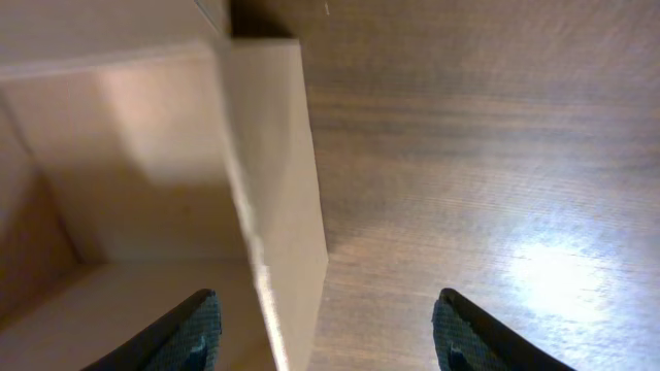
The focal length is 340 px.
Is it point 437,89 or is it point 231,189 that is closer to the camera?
point 437,89

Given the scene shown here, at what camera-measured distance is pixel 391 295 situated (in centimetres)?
23.1

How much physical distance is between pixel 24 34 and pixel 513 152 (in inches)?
10.97

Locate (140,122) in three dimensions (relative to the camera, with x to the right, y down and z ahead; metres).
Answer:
(-0.114, -0.039, 0.200)

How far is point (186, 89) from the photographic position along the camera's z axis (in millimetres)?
188

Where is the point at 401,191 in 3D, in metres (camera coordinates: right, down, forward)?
(0.041, 0.003, 0.198)

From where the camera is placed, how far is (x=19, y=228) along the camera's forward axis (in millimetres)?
215

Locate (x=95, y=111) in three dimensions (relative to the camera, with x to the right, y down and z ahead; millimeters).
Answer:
(-143, -45, 201)

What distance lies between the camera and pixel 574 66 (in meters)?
0.160

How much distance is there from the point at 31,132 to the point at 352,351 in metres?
0.270

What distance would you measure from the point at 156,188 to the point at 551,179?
0.785 ft

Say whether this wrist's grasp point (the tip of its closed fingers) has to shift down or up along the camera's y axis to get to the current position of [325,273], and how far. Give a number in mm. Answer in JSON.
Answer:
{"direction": "down", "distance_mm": 23}

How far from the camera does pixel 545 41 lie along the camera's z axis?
15.7 cm

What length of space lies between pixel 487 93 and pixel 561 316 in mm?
162

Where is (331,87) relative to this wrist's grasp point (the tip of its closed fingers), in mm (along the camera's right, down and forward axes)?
(1, -87, 83)

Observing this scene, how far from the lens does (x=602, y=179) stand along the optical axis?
0.594 ft

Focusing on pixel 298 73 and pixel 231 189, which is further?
pixel 231 189

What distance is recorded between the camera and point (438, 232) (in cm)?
20.6

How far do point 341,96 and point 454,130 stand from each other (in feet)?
0.207

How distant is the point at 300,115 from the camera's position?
0.570 feet

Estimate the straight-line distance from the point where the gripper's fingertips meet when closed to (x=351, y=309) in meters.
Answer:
0.157

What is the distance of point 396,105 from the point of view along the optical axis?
0.585ft

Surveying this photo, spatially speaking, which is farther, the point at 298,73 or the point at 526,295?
the point at 526,295

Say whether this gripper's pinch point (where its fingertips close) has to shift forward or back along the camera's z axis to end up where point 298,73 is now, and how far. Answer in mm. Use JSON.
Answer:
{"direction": "forward", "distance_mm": 75}
